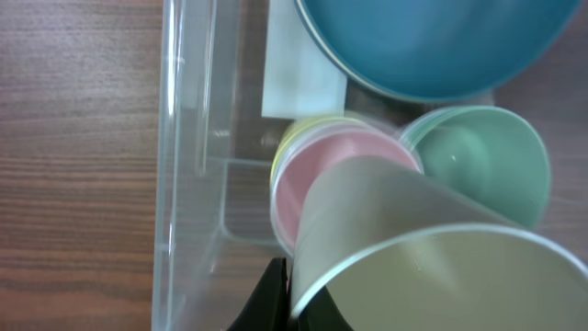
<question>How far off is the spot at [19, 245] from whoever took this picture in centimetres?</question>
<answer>Approx. 25.7 cm</answer>
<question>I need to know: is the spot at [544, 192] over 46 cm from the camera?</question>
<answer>No</answer>
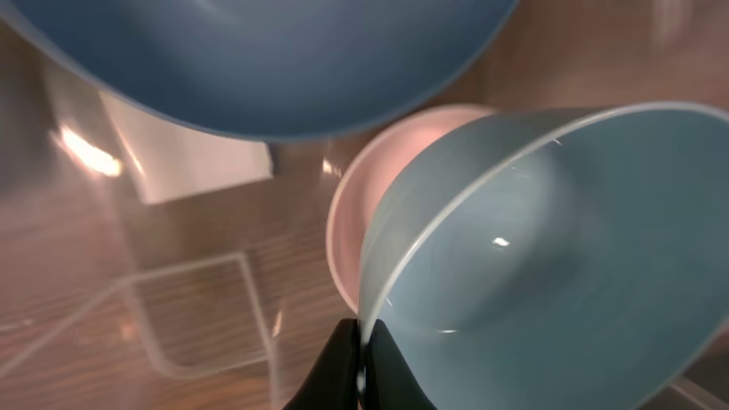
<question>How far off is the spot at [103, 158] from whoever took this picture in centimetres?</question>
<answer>Approx. 19.6 cm</answer>
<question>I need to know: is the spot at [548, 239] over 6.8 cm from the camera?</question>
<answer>Yes</answer>
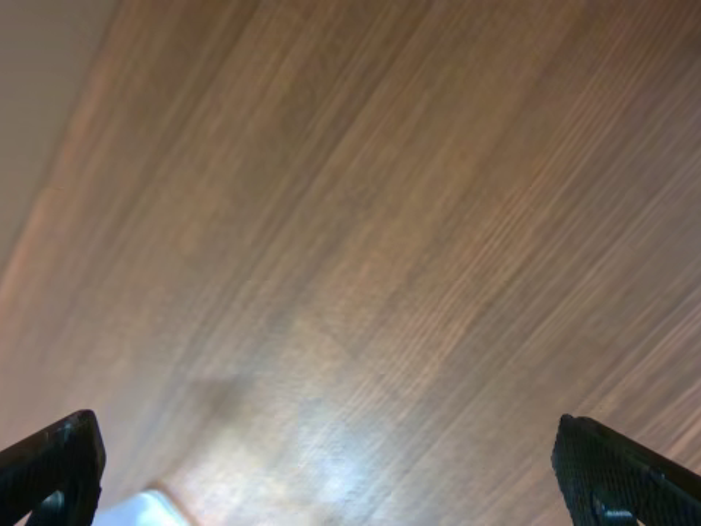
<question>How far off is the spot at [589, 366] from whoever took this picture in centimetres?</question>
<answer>Approx. 26.8 cm</answer>
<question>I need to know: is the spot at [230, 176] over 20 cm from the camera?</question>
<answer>Yes</answer>
